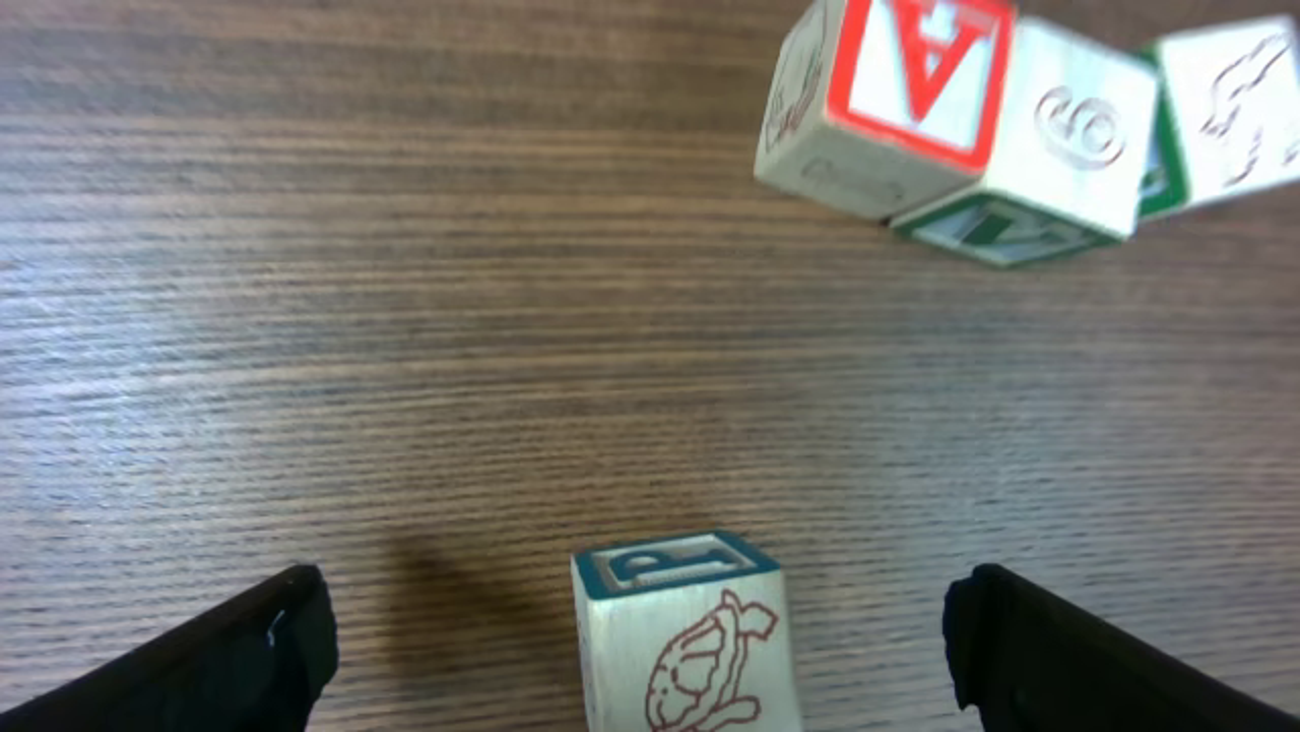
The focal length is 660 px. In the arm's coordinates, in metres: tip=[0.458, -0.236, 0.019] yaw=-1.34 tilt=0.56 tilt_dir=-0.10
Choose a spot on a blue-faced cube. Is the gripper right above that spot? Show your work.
Blue-faced cube: pixel (679, 598)
Going straight down, the gripper lands at: (645, 600)
Offset right in the image: about 0.004 m
Offset up in the image: about 0.000 m
Image right, in the arm's axes = (cos(yaw), sin(yaw)) = (cos(-1.34), sin(-1.34)) = (0.229, -0.973)
Image up, in the arm's axes = (-sin(yaw), cos(yaw)) = (0.973, 0.229)
Move = offset right * image right + offset up * image up = 0.004 * (0.229, -0.973) + 0.000 * (0.973, 0.229) = (0.001, -0.004) m
Goal = tip + move = (0.458, -0.236) + (0.001, -0.004) = (0.459, -0.240) m
Distance to move = sqrt(0.001^2 + (-0.004)^2) = 0.004 m
Lined up (within 0.02 m)? 0.004 < 0.02, so yes
